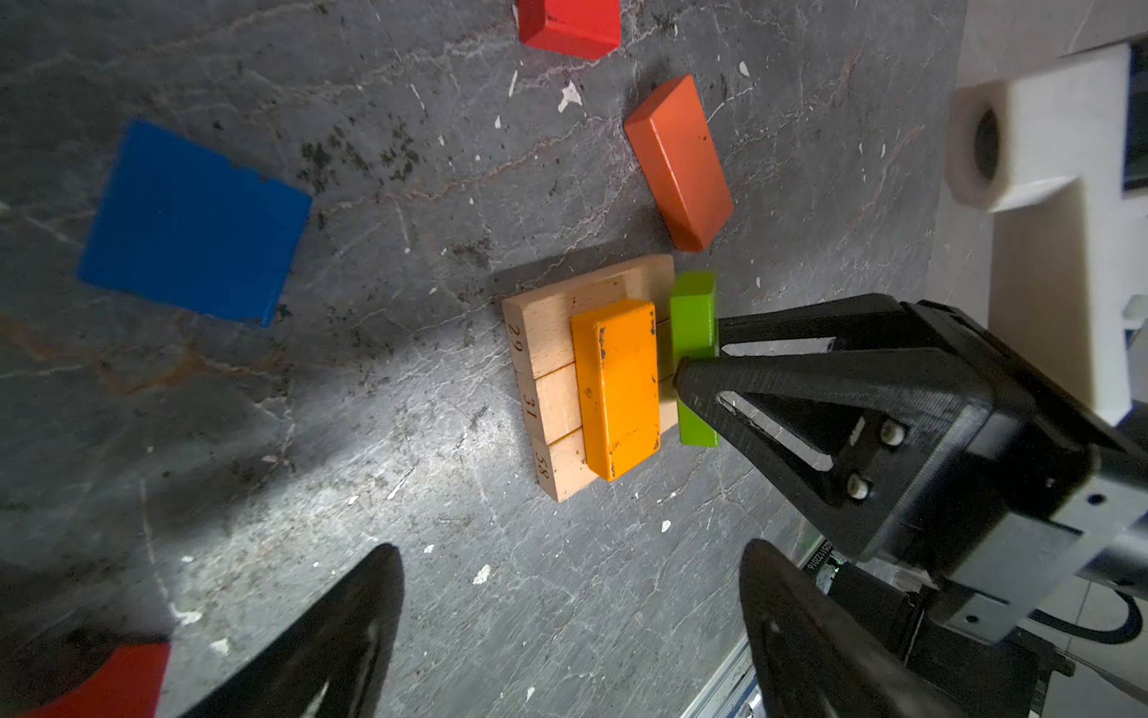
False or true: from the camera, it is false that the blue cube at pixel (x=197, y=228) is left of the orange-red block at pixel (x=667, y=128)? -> False.
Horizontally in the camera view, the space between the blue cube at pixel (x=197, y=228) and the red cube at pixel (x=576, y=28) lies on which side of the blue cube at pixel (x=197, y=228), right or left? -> Right.
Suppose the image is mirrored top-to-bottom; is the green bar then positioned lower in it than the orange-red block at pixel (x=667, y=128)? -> No.
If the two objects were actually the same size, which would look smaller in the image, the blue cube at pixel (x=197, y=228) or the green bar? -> The green bar.
